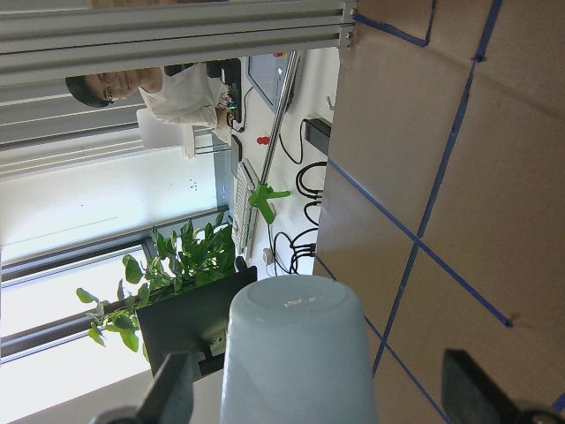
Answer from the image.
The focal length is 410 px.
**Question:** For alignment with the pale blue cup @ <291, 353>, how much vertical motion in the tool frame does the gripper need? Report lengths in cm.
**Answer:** up: 0.8cm

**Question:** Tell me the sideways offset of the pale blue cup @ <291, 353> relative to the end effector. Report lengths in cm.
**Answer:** left: 0.9cm

